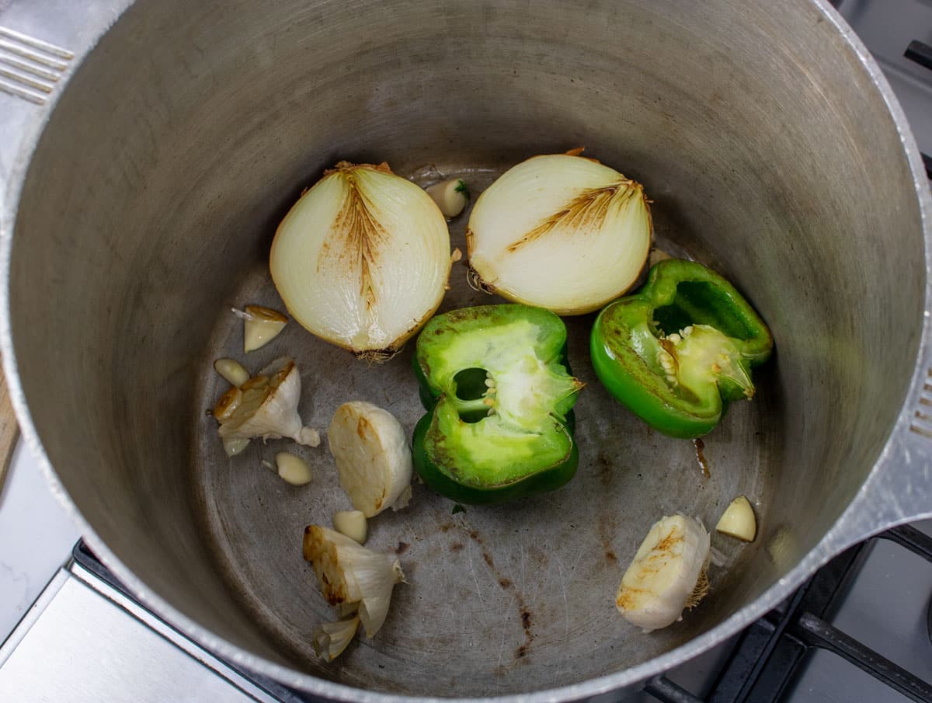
With the gripper opened to 0.03 m, will the halved green bell pepper at (494, 404) fit between the fingers? Write 1 for yes and 0 for no.
=> 0
Any idea how wide the halved onion at (363, 259) is? Report lengths in m. Just the number.
=> 0.083
